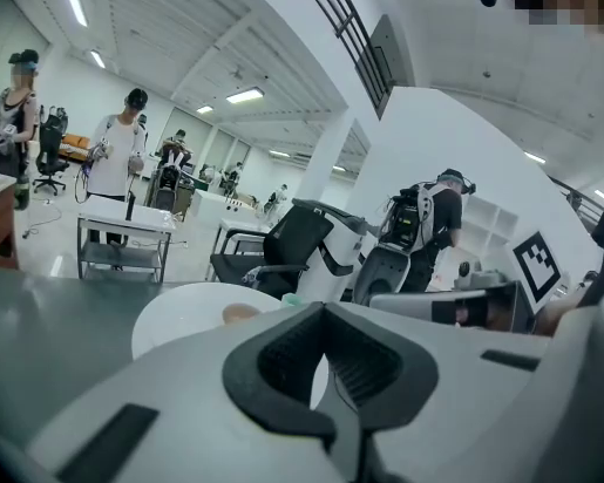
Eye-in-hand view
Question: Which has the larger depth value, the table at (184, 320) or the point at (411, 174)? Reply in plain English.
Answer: I think the point at (411, 174).

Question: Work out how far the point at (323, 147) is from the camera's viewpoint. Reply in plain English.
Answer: I'd estimate 2.00 m.

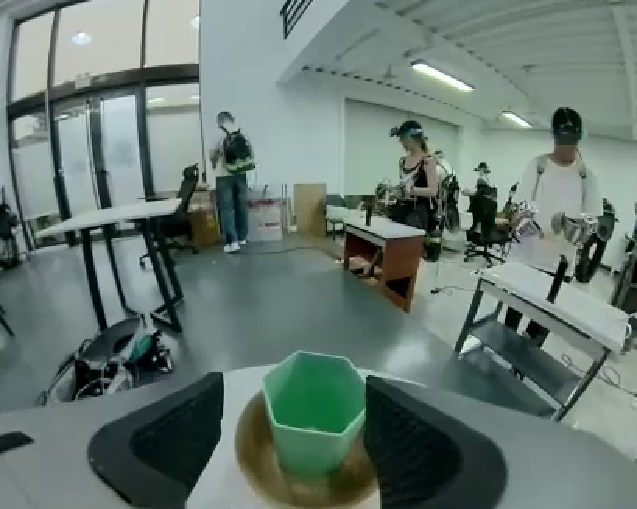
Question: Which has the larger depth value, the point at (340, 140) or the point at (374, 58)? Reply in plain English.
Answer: I think the point at (340, 140).

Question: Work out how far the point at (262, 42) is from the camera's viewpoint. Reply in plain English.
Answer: I'd estimate 2.77 m.

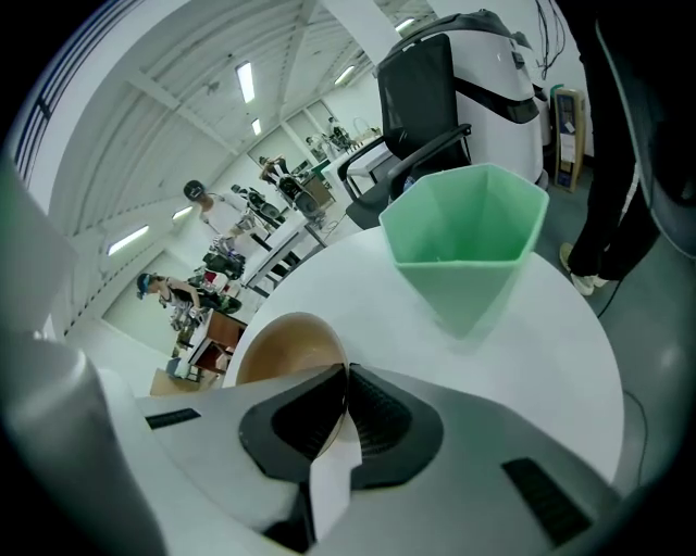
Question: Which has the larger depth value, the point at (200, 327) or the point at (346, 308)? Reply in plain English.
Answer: I think the point at (200, 327).

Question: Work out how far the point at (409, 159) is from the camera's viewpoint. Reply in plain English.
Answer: I'd estimate 0.35 m.

